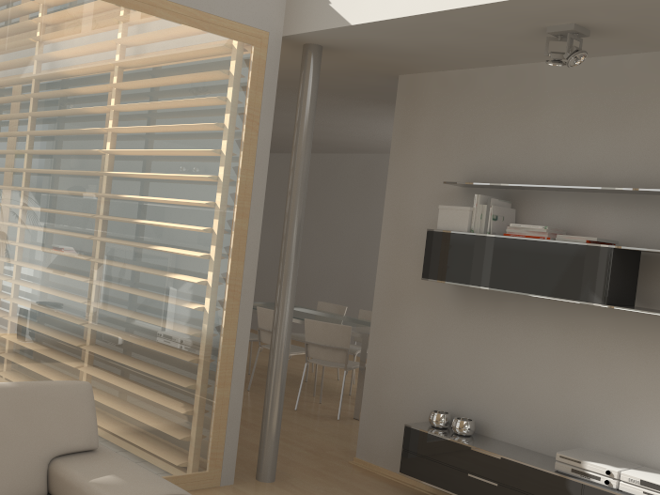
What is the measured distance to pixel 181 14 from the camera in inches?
176

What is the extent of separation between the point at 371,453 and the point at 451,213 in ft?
5.92

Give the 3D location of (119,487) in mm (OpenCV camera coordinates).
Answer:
(-756, 862, 2960)

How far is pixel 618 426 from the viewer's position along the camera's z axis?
4456mm

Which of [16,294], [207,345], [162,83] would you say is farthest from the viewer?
[207,345]

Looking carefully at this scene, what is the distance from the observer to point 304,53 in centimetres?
509

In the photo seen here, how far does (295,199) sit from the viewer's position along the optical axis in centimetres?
508

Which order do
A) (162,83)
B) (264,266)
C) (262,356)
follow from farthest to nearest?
(264,266)
(262,356)
(162,83)

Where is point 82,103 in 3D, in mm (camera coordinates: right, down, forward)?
(-1234, -717, 4111)

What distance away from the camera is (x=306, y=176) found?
5096 millimetres

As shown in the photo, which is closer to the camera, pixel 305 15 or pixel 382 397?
pixel 305 15

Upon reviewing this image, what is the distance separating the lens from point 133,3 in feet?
14.0

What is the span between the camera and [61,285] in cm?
412

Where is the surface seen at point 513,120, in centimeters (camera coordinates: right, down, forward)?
(110, -76, 506)

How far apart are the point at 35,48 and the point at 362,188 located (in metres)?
7.54

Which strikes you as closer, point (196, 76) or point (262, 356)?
point (196, 76)

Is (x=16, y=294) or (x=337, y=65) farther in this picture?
(x=337, y=65)

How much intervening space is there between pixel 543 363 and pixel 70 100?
2.95 meters

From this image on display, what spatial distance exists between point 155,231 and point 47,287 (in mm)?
671

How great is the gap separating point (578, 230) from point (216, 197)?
203cm

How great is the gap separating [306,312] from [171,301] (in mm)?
4003

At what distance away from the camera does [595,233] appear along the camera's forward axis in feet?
15.2

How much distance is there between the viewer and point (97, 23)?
4.13 metres
